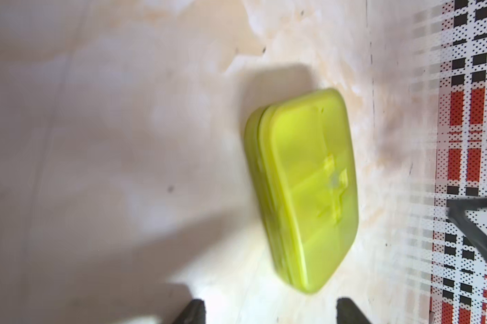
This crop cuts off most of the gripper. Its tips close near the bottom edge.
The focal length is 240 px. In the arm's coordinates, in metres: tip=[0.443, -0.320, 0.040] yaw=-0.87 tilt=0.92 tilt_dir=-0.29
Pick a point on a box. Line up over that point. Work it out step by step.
Box: pixel (305, 189)
Spot straight below the gripper: (232, 291)
Gap right in the image ≈ 0.027 m
Gap up in the image ≈ 0.046 m
Image right, in the arm's axes = (cos(yaw), sin(yaw)) = (cos(-0.87), sin(-0.87)) = (0.645, -0.764)
Image up, in the arm's axes = (-sin(yaw), cos(yaw)) = (0.764, 0.645)
Move = gap right × image right + gap up × image up = 0.027 × (0.645, -0.764) + 0.046 × (0.764, 0.645) = (0.053, 0.009) m
New position = tip + move = (0.443, -0.320) + (0.053, 0.009) = (0.496, -0.311) m
Length of the move = √(0.053² + 0.009²) = 0.054 m
Lined up to begin with (within 0.02 m)? 0.054 ≥ 0.02, so no
